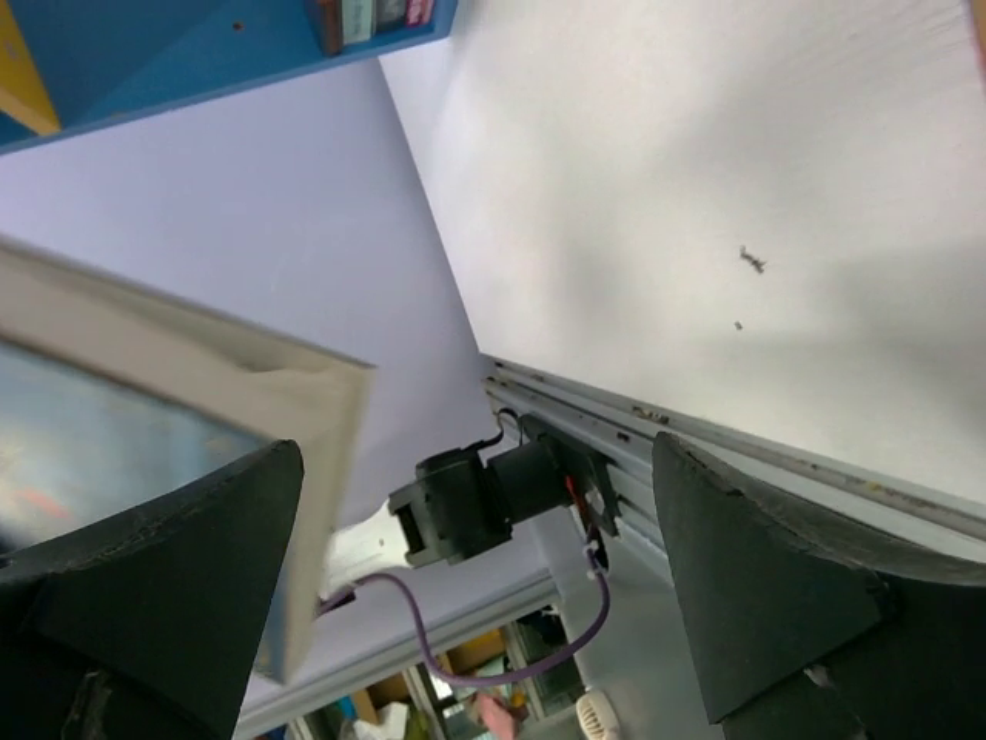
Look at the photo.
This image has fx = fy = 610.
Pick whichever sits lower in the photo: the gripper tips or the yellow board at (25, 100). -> the gripper tips
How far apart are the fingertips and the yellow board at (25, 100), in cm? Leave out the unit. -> 36.2
